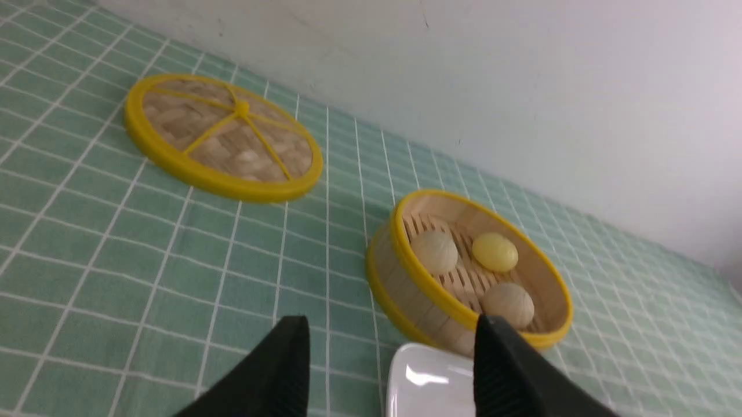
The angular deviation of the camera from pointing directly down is 60 deg.
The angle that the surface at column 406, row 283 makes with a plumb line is 2 deg.
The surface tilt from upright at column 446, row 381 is 71 deg.
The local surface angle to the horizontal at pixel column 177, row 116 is 16 deg.
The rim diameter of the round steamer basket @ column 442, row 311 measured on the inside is 21 centimetres.
